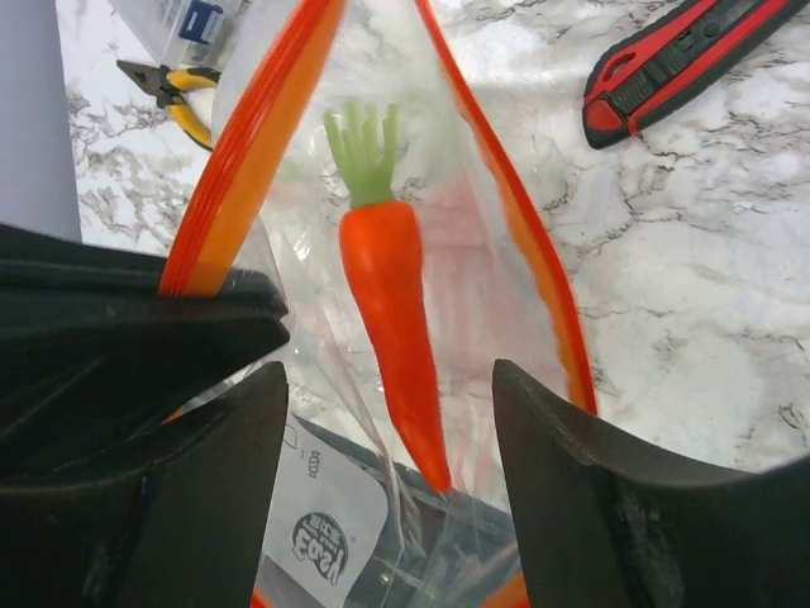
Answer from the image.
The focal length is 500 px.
Q1. Depth of the carrot seen at (406, 380) from the viewer?
(1) 9.8 in
(2) 6.9 in
(3) 13.8 in
A1. (2) 6.9 in

Q2. For this frame, decide whether the end effector is aligned with the carrot seen at (406, 380) to within 0.6 in.
(1) Yes
(2) No
A2. (2) No

